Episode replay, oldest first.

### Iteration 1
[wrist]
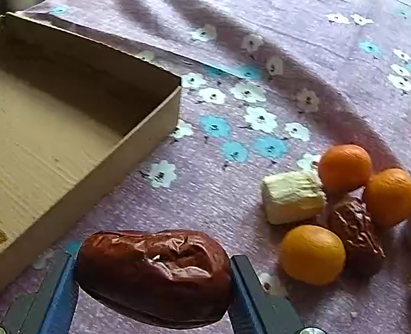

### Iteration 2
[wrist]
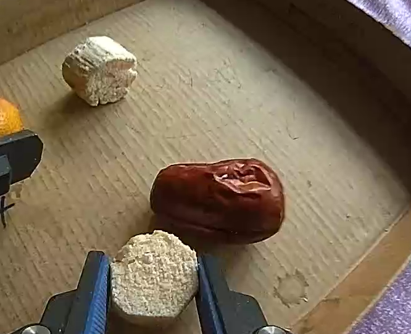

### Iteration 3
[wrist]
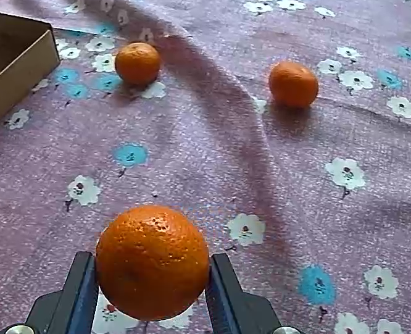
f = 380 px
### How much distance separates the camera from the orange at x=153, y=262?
4.0 inches

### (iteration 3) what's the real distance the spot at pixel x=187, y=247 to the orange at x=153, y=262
0.4 inches

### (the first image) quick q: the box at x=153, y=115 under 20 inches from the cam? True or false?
True

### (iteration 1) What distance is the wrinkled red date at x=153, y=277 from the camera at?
4.0 inches

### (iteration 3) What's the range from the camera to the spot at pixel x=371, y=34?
12.4 inches

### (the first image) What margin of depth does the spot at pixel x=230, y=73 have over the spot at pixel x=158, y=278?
8.3 inches

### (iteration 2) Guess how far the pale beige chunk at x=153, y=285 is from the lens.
4.3 inches

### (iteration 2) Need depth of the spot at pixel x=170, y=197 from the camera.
5.2 inches

